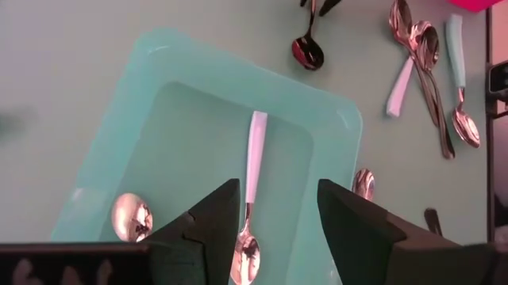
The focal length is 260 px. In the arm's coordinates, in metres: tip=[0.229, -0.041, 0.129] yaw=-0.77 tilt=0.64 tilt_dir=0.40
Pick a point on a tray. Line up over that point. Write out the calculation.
Tray: pixel (168, 150)
Going straight down, the gripper lands at: (227, 198)
Offset right in the picture ≈ -0.054 m
Offset up in the picture ≈ 0.043 m
Picture right, in the arm's axes = (cos(yaw), sin(yaw)) = (cos(-0.77), sin(-0.77)) = (0.718, -0.696)
Picture up, in the arm's axes = (-sin(yaw), cos(yaw)) = (0.696, 0.718)
Move = offset right × picture right + offset up × picture up = -0.054 × (0.718, -0.696) + 0.043 × (0.696, 0.718) = (-0.009, 0.068) m
Target = tip + move = (0.229, -0.041) + (-0.009, 0.068) = (0.220, 0.027) m
Distance to move = √((-0.009)² + 0.068²) = 0.069 m
Lined up to begin with (within 0.02 m)? 0.069 ≥ 0.02, so no
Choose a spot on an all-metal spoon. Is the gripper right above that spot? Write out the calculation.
All-metal spoon: pixel (131, 214)
Going straight down, the gripper lands at: (227, 198)
Offset right in the picture ≈ -0.079 m
Offset up in the picture ≈ -0.014 m
Picture right, in the arm's axes = (cos(yaw), sin(yaw)) = (cos(-0.77), sin(-0.77)) = (0.718, -0.696)
Picture up, in the arm's axes = (-sin(yaw), cos(yaw)) = (0.696, 0.718)
Move = offset right × picture right + offset up × picture up = -0.079 × (0.718, -0.696) + (-0.014) × (0.696, 0.718) = (-0.066, 0.045) m
Target = tip + move = (0.229, -0.041) + (-0.066, 0.045) = (0.163, 0.004) m
Distance to move = √((-0.066)² + 0.045²) = 0.080 m
Lined up (within 0.02 m)? 0.080 ≥ 0.02, so no
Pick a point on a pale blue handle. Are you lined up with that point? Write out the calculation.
Pale blue handle: pixel (454, 24)
Going straight down, the gripper lands at: (227, 198)
Offset right in the picture ≈ 0.311 m
Offset up in the picture ≈ 0.238 m
Picture right, in the arm's axes = (cos(yaw), sin(yaw)) = (cos(-0.77), sin(-0.77)) = (0.718, -0.696)
Picture up, in the arm's axes = (-sin(yaw), cos(yaw)) = (0.696, 0.718)
Move = offset right × picture right + offset up × picture up = 0.311 × (0.718, -0.696) + 0.238 × (0.696, 0.718) = (0.389, -0.046) m
Target = tip + move = (0.229, -0.041) + (0.389, -0.046) = (0.618, -0.087) m
Distance to move = √(0.389² + (-0.046)²) = 0.392 m
Lined up (within 0.02 m)? 0.392 ≥ 0.02, so no
